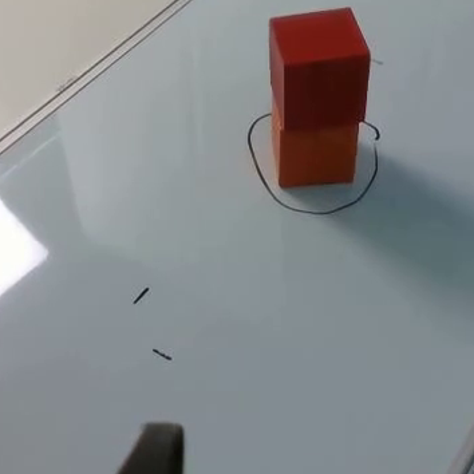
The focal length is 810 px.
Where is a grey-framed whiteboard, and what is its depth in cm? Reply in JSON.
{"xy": [338, 358], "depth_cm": 45.0}
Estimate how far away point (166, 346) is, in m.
0.46
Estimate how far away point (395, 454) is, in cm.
41.1
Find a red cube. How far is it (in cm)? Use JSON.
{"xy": [319, 50], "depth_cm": 46.4}
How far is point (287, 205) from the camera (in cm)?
52.6
